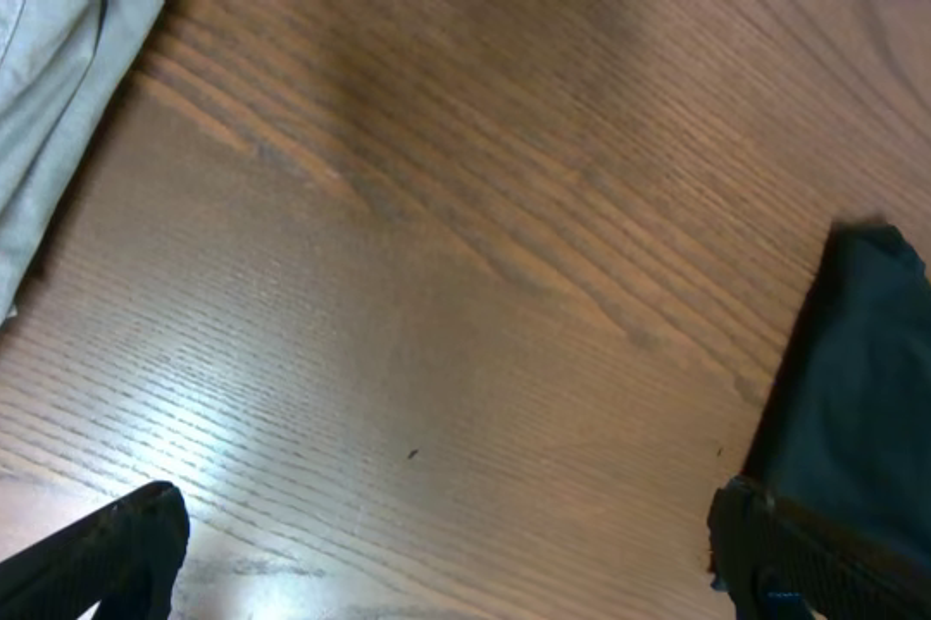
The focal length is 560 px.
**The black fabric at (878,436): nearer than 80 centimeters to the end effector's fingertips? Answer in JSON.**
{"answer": true}

